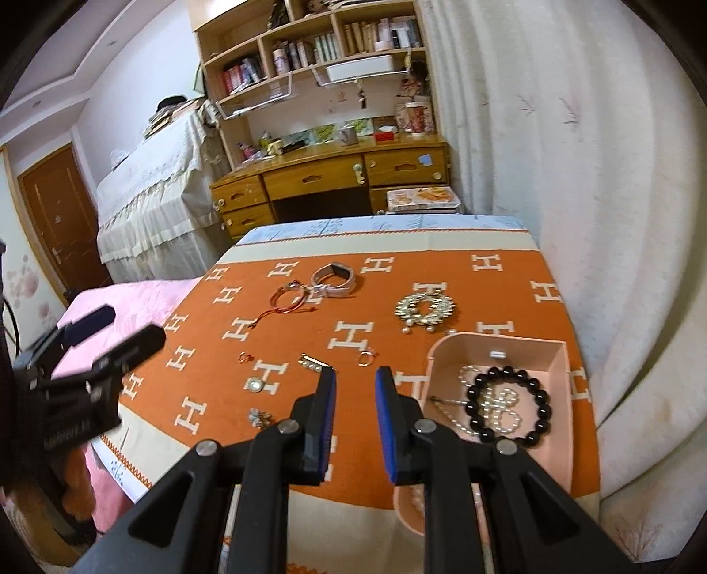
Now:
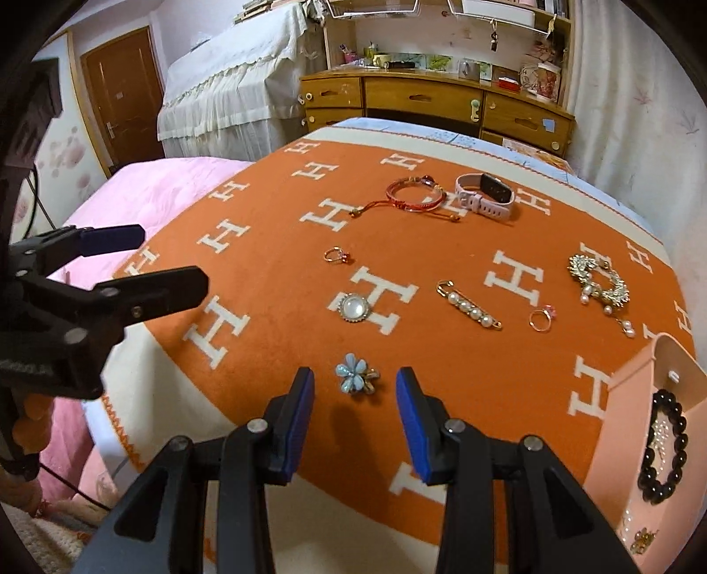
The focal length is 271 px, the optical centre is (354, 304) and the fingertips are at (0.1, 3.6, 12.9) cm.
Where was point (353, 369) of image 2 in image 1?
[256, 415]
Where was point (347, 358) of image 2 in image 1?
[253, 411]
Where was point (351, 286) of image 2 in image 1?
[253, 373]
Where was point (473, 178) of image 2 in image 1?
[326, 269]
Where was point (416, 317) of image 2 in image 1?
[287, 380]
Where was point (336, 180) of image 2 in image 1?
[240, 300]
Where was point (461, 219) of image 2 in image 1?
[317, 307]
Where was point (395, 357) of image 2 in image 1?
[278, 405]
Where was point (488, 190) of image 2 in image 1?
[338, 273]
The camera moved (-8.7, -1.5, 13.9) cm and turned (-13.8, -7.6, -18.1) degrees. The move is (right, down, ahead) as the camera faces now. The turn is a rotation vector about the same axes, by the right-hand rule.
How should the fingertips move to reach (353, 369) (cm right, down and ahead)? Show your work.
Match in image 1: (256, 415)
Lens distortion: too large to triangulate
Estimated depth ≈ 13.9 cm
Right of the camera = (x − centre x) × depth / focal length = (353 − 354) × 13.9 / 271 = -0.1 cm
Down from the camera = (y − centre y) × depth / focal length = (369 − 304) × 13.9 / 271 = 3.3 cm
Offset = (right, down, depth) − fingertips = (-0.1, 3.3, 13.9) − (0.1, 3.6, 12.9) = (-0.2, -0.3, 1.0) cm
Is that point where the fingertips would close? maybe
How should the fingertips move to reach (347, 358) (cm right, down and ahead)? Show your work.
Match in image 1: (253, 411)
Lens distortion: too large to triangulate
Estimated depth ≈ 14.3 cm
Right of the camera = (x − centre x) × depth / focal length = (347 − 354) × 14.3 / 271 = -0.4 cm
Down from the camera = (y − centre y) × depth / focal length = (358 − 304) × 14.3 / 271 = 2.8 cm
Offset = (right, down, depth) − fingertips = (-0.4, 2.8, 14.3) − (0.1, 3.6, 12.9) = (-0.5, -0.8, 1.4) cm
Is that point where the fingertips would close? no
